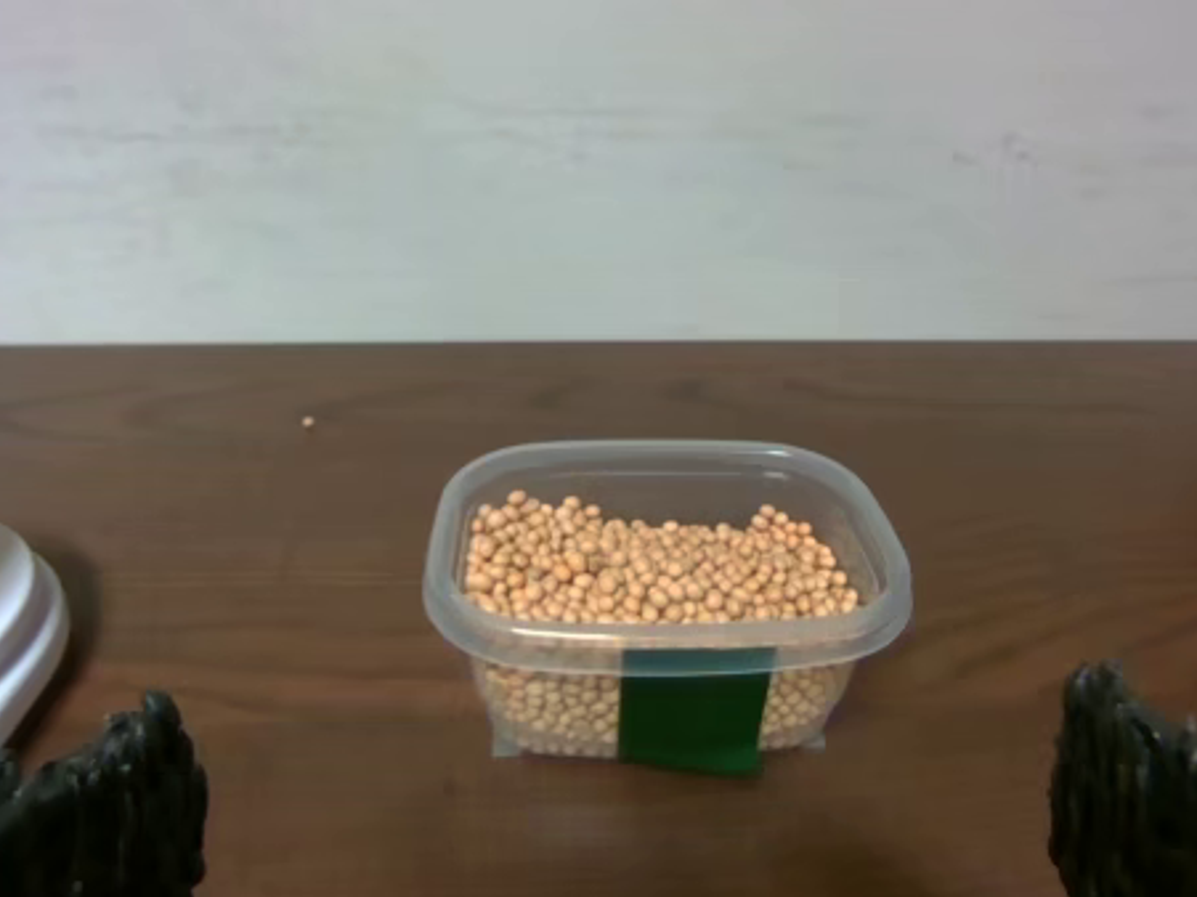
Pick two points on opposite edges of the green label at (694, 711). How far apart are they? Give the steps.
Actual size ≈ 4.6 cm
Opposite edges: (619, 711), (763, 711)
Size in the image = 763 − 619 = 144 px
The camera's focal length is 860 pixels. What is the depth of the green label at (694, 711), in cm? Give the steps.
Depth = focal length × actual size ÷ size in the image = 860 × 4.6 ÷ 144 = 27.5 cm
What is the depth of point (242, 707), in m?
0.323
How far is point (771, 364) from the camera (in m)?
0.599
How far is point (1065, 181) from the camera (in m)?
0.586
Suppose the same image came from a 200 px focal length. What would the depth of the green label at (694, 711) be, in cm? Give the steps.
Depth = focal length × actual size ÷ size in the image = 200 × 4.6 ÷ 144 = 6.4 cm
